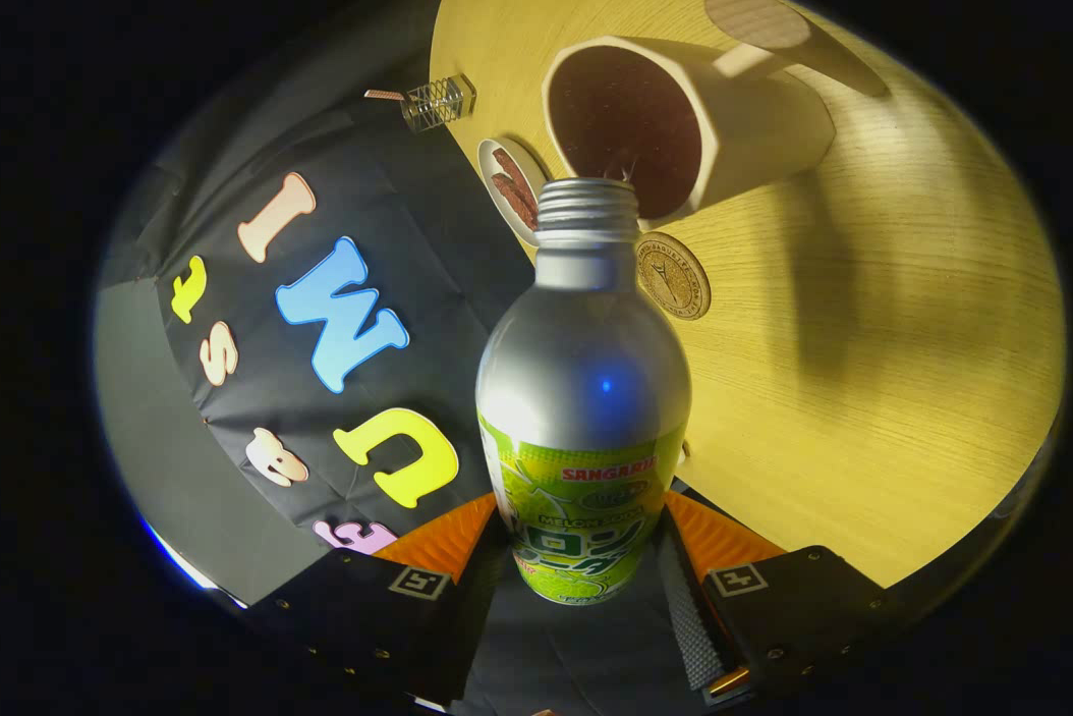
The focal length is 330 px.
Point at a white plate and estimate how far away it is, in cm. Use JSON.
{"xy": [523, 159], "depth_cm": 31.8}
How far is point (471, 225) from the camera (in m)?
0.665
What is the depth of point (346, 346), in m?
0.669
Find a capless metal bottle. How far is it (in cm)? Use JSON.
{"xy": [582, 378], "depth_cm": 7.7}
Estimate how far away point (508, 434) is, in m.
0.084
